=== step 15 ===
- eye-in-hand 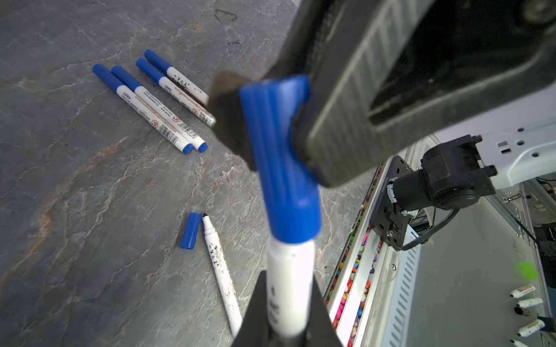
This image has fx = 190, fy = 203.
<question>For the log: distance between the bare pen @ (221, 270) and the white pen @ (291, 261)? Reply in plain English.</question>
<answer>I'd say 0.179 meters.</answer>
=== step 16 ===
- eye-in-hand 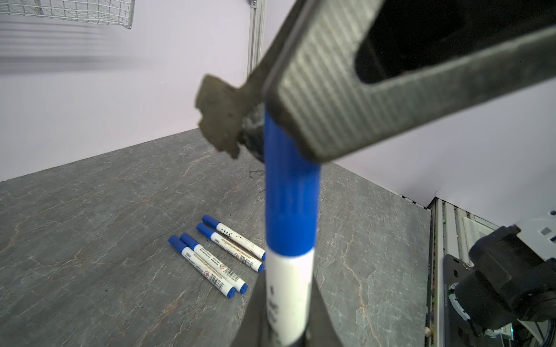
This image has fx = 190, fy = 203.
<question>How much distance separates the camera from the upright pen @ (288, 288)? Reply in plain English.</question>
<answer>Approximately 0.056 meters.</answer>
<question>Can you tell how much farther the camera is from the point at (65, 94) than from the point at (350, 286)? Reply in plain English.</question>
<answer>The point at (65, 94) is farther by 0.079 meters.</answer>
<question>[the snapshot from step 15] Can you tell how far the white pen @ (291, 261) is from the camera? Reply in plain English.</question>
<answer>The camera is 0.052 meters from the white pen @ (291, 261).</answer>
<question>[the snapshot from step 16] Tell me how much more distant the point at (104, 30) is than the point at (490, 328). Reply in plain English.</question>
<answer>Roughly 0.130 meters farther from the camera.</answer>
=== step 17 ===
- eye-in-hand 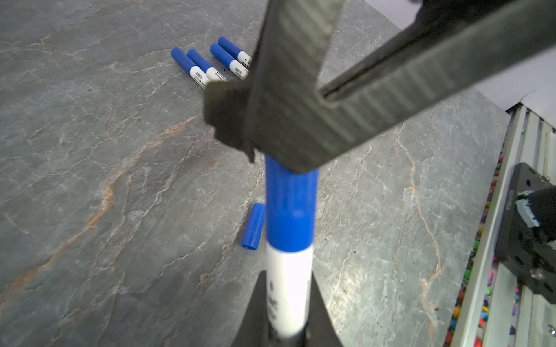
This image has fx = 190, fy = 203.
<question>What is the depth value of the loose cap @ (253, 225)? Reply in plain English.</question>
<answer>I'd say 0.159 meters.</answer>
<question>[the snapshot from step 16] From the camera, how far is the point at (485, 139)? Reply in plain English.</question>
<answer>0.475 meters, roughly.</answer>
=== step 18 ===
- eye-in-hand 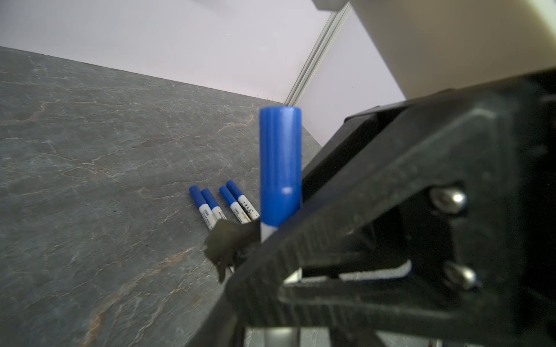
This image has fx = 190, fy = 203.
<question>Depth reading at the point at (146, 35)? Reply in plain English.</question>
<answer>I'd say 0.414 meters.</answer>
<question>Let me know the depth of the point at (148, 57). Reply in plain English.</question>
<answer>Maybe 0.437 meters.</answer>
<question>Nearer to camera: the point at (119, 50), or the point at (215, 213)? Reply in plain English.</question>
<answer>The point at (215, 213).</answer>
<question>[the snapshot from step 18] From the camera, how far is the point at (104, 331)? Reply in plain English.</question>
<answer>Maybe 0.166 meters.</answer>
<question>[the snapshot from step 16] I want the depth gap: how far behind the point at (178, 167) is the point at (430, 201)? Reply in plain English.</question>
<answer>By about 0.099 meters.</answer>
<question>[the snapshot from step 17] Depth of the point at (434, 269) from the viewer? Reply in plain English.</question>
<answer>I'd estimate 0.196 meters.</answer>
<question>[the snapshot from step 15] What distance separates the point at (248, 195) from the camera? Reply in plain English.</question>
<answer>0.259 meters from the camera.</answer>
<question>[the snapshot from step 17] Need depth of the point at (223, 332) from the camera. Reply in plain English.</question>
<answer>I'd say 0.134 meters.</answer>
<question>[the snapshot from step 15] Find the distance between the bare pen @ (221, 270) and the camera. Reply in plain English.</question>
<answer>Roughly 0.202 meters.</answer>
